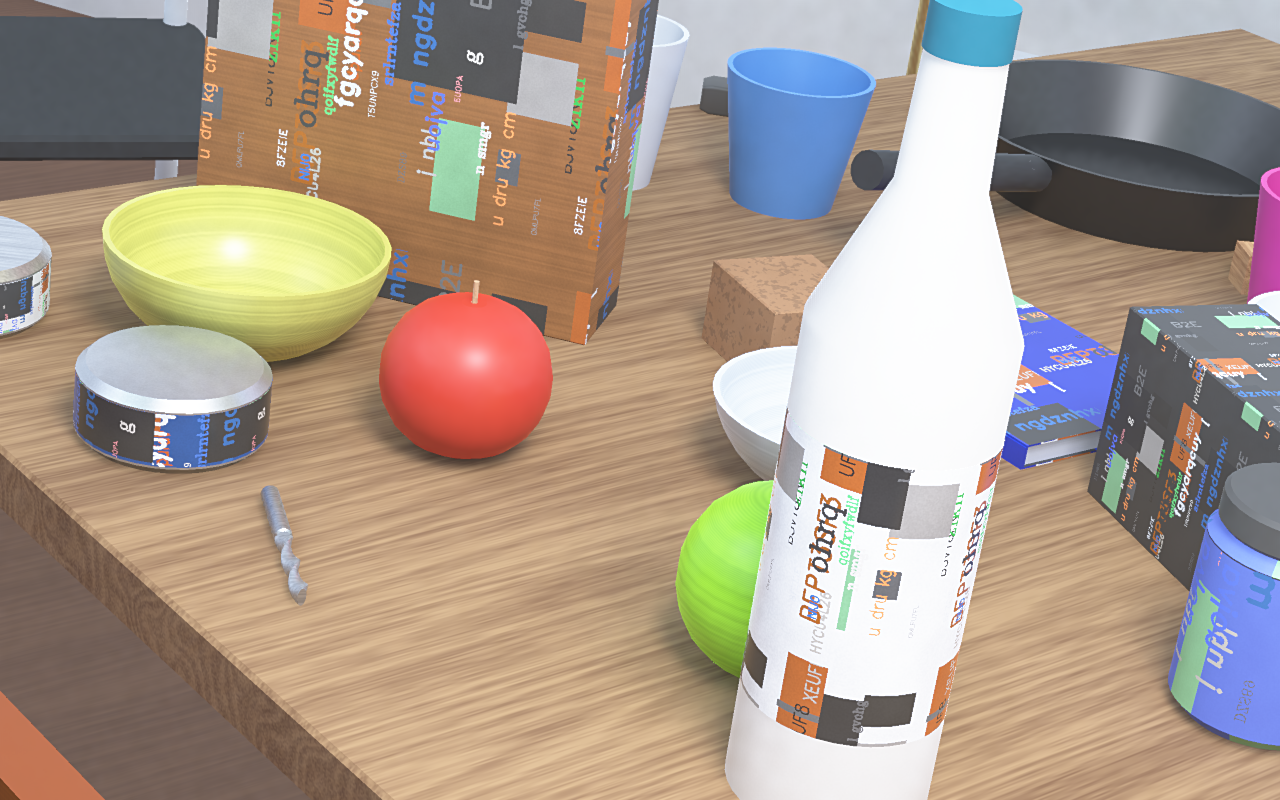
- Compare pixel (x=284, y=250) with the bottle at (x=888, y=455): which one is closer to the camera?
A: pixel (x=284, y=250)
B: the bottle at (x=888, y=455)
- B
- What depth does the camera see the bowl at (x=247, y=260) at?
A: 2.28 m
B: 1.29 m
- B
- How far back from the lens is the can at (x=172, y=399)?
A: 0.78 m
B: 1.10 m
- B
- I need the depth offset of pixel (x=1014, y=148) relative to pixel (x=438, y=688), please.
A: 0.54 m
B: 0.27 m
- A
